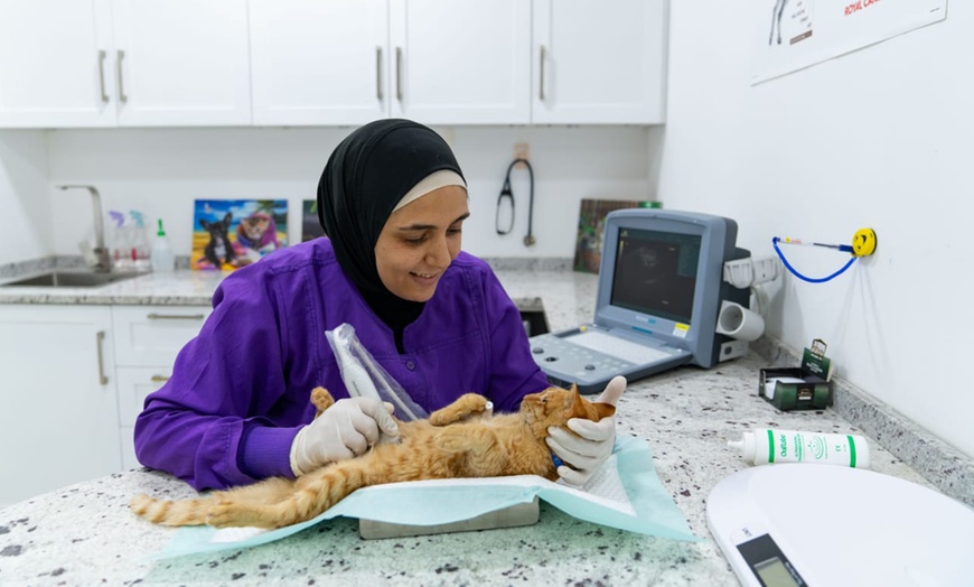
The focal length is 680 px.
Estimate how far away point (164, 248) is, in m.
3.100
